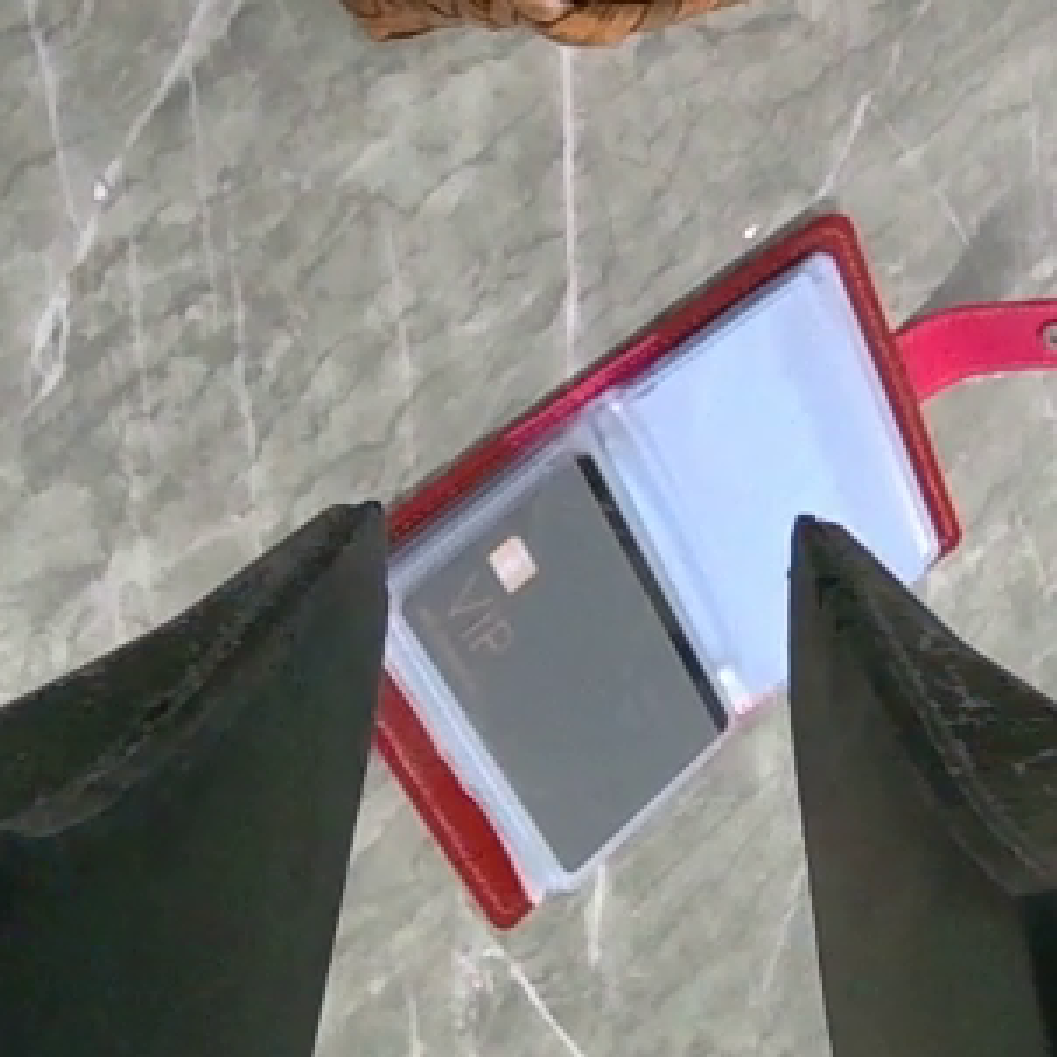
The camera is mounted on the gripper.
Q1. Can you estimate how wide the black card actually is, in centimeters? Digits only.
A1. 5.3

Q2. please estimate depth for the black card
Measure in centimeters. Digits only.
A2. 33.2

